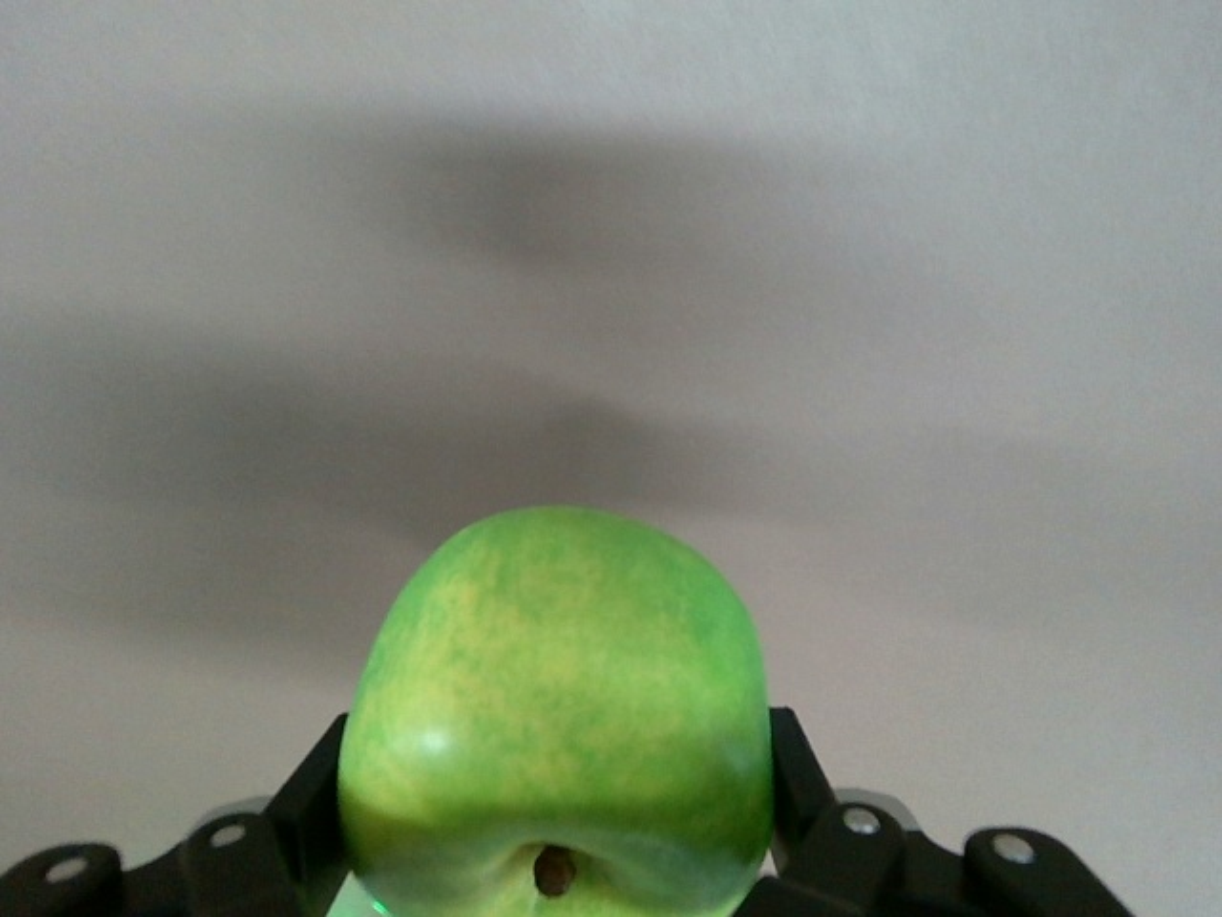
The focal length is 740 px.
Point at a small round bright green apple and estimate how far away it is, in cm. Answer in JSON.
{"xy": [558, 753], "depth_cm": 10.3}
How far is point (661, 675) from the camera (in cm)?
11.1
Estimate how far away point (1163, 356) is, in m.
0.248
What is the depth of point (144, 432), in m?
0.293
